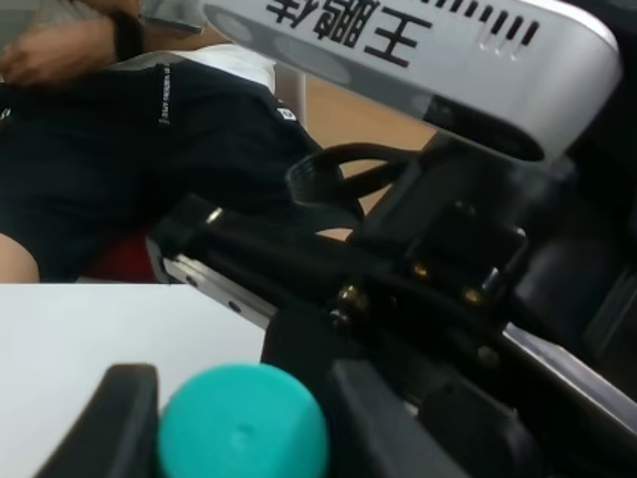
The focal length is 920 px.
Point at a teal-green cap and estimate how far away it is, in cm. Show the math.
Position in the image: (243, 443)
Edge pixels: (159, 462), (326, 462)
Size in pixels = 326 - 159 = 167 px
Physical size: about 1.9 cm
Depth = focal length * physical size / size in pixels = 920 * 1.9 / 167 = 10.5 cm
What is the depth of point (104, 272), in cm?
113.9
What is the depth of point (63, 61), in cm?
122.0
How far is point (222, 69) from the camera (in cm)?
127.3
